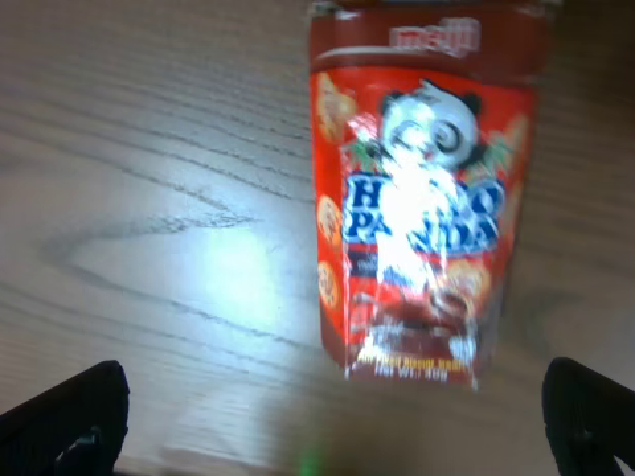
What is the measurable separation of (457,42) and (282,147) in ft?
0.285

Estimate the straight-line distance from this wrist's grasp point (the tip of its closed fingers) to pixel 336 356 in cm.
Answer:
9.6

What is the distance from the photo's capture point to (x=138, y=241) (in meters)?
0.213

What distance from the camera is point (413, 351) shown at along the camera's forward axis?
0.173 meters

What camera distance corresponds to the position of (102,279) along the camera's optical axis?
0.224 m

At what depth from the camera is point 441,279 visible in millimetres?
156

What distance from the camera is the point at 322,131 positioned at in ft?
0.492

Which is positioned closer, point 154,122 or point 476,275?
point 476,275

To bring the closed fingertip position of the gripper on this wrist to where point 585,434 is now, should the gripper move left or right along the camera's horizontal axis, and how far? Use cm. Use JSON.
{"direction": "right", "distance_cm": 4.6}

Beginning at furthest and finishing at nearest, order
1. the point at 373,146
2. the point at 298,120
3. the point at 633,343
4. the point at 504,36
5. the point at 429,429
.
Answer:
the point at 429,429, the point at 633,343, the point at 298,120, the point at 373,146, the point at 504,36

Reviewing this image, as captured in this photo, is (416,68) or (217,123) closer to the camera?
(416,68)

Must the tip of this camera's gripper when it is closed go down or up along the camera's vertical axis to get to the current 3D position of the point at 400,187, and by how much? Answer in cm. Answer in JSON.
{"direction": "up", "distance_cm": 5.2}

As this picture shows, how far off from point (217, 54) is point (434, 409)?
0.689ft

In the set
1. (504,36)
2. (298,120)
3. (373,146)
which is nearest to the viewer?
(504,36)

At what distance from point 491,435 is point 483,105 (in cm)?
19.6

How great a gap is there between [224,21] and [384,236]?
10.6 cm

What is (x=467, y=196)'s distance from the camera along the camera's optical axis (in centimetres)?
14.1

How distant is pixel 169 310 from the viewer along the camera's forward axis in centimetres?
22.8

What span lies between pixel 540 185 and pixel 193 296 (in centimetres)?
17.3

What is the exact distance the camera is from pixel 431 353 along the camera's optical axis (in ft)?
0.563

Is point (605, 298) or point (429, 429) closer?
point (605, 298)

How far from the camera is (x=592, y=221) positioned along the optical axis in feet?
0.611

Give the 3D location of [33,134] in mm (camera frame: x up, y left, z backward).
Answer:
(47, 128, -196)

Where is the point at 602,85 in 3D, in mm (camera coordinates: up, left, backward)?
(60, -113, -164)

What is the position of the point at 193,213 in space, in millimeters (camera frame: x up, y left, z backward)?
(12, 58, -204)

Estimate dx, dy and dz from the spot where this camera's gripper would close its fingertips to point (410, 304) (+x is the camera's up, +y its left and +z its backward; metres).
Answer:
(0.009, -0.033, -0.068)

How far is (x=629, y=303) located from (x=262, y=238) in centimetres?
17.8
